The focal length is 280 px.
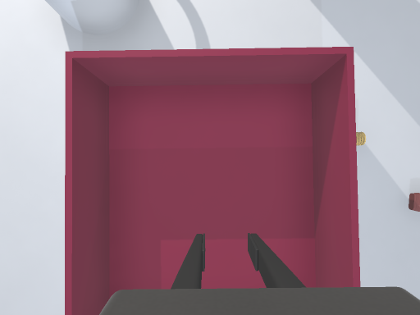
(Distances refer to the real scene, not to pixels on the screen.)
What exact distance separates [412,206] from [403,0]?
21.6 centimetres

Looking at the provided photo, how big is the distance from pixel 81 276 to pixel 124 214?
0.248ft

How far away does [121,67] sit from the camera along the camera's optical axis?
0.781 feet

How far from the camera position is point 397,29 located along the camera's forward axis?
11.63 inches

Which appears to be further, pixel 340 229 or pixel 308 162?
pixel 308 162

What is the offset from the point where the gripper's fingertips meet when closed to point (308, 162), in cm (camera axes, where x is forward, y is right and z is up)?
(13.4, 9.3, 4.2)

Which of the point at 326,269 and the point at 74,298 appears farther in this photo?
the point at 326,269

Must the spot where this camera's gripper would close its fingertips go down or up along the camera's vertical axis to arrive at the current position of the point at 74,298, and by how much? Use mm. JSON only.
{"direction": "down", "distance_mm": 61}

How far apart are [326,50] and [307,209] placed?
0.506ft

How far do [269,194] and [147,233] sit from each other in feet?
0.433

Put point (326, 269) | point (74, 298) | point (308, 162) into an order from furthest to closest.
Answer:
point (308, 162) → point (326, 269) → point (74, 298)

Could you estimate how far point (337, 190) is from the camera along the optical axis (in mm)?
233

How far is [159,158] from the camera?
0.952ft

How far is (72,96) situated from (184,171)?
0.124 m

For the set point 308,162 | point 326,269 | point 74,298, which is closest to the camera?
point 74,298

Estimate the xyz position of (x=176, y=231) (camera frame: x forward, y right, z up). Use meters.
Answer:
(0.288, -0.034, -0.076)

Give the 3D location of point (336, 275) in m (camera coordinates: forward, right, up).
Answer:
(0.237, 0.107, -0.099)

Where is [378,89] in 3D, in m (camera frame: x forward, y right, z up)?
(0.294, 0.177, 0.071)

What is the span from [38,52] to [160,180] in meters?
0.188

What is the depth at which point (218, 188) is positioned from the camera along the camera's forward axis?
289mm

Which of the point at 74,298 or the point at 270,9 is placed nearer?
the point at 74,298

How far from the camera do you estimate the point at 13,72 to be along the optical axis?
0.975 ft

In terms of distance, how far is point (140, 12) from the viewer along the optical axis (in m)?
0.298

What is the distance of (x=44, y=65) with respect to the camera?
29.7 cm

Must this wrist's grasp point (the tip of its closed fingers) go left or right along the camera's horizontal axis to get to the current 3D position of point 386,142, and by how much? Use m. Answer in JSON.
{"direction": "right", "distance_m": 0.175}

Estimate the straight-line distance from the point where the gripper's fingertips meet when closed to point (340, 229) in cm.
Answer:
12.3

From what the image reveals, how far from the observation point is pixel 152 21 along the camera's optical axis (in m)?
0.298
